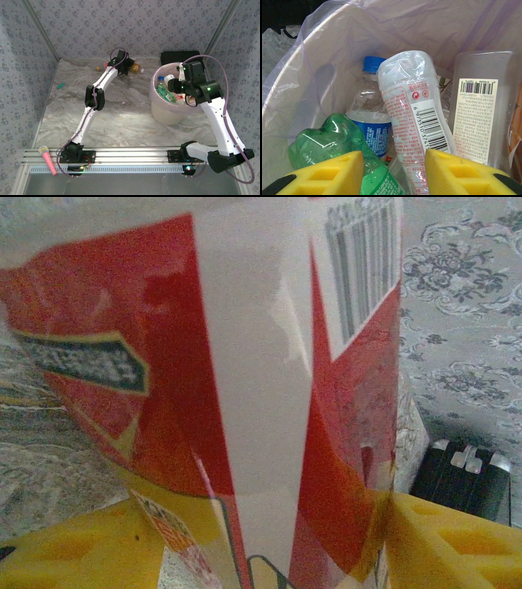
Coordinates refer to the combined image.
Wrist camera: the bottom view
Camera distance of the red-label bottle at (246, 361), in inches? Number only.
1.6
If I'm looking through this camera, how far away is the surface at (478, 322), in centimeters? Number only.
19.3
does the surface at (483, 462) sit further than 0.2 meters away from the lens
Yes.
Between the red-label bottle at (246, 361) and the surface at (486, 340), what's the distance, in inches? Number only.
8.5
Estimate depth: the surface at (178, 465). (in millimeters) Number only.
51
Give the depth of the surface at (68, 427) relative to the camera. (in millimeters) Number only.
86
